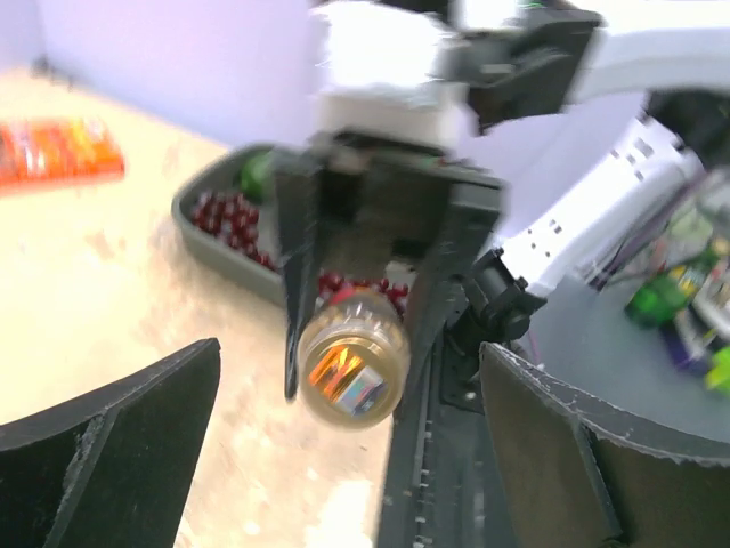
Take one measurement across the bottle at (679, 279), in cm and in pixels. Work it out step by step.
Actual size ≈ 5.3 cm
Edges: (670, 269), (693, 295)
Size in pixels = √((693 - 670)² + (295 - 269)²) = 35 px
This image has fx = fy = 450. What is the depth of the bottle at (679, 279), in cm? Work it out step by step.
Depth = focal length × actual size / size in pixels = 450 × 5.3 / 35 = 68.1 cm
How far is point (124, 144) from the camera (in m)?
0.657
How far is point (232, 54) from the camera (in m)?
0.683
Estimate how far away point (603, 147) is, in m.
0.679
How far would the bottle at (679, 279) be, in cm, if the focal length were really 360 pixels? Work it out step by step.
Depth = focal length × actual size / size in pixels = 360 × 5.3 / 35 = 54.5 cm
